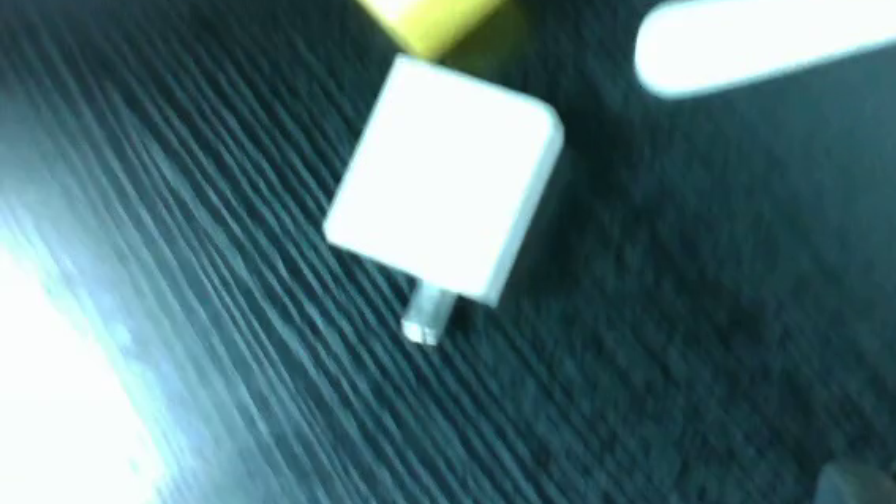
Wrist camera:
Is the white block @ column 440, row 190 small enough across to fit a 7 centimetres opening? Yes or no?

Yes

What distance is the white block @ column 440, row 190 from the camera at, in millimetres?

Looks like 242 millimetres.

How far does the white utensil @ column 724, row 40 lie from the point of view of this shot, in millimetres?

The white utensil @ column 724, row 40 sits about 259 millimetres away.

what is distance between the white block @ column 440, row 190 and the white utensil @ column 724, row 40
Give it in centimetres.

roughly 8.8 centimetres

